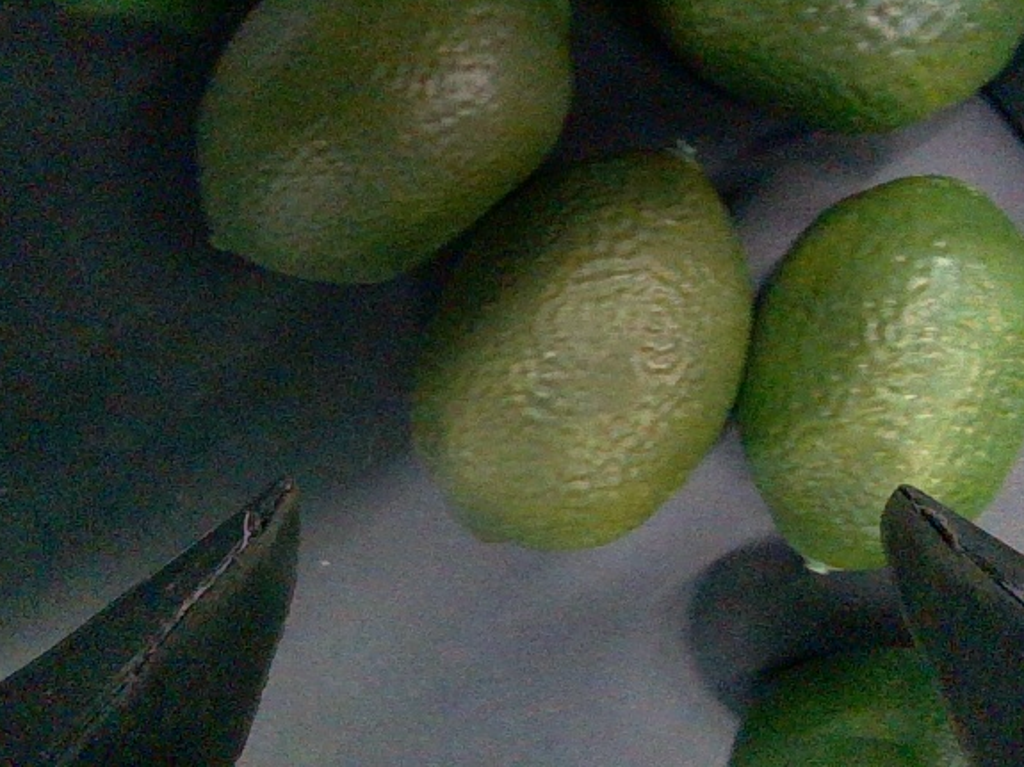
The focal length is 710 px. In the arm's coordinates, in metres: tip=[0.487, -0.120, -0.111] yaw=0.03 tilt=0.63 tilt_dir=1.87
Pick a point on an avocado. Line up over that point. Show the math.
Avocado: pixel (585, 349)
Where the gripper would land: (607, 482)
Gap right in the picture ≈ -0.004 m
Gap up in the picture ≈ 0.024 m
Picture right, in the arm's axes = (cos(yaw), sin(yaw)) = (cos(0.03), sin(0.03)) = (1.000, 0.030)
Picture up, in the arm's axes = (-sin(yaw), cos(yaw)) = (-0.030, 1.000)
Move = gap right × picture right + gap up × picture up = -0.004 × (1.000, 0.030) + 0.024 × (-0.030, 1.000) = (-0.005, 0.024) m
New position = tip + move = (0.487, -0.120) + (-0.005, 0.024) = (0.482, -0.096) m
Length of the move = √((-0.005)² + 0.024²) = 0.025 m
Lined up already (within 0.02 m)? 0.025 ≥ 0.02, so no
